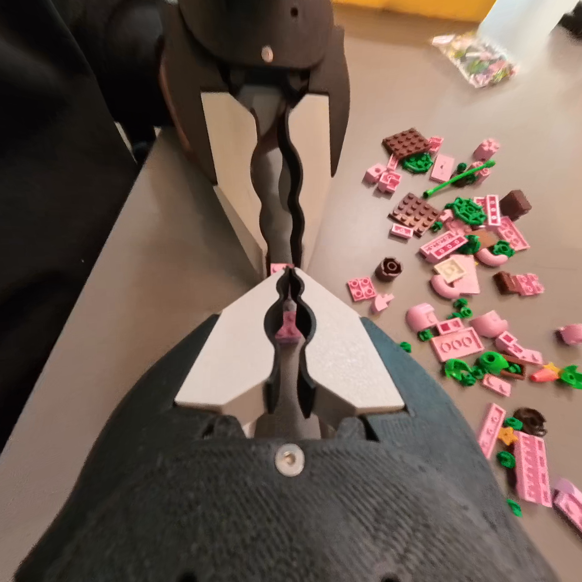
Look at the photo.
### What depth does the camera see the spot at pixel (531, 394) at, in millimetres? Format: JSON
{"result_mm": 156}

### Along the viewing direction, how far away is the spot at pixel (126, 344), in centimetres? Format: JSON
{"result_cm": 15.6}

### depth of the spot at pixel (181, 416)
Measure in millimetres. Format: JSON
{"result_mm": 62}

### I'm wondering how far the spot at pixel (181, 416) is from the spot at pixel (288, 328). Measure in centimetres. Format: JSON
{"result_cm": 9.2}

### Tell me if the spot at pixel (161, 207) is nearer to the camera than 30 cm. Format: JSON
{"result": true}

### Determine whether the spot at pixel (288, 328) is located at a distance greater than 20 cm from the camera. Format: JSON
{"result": false}

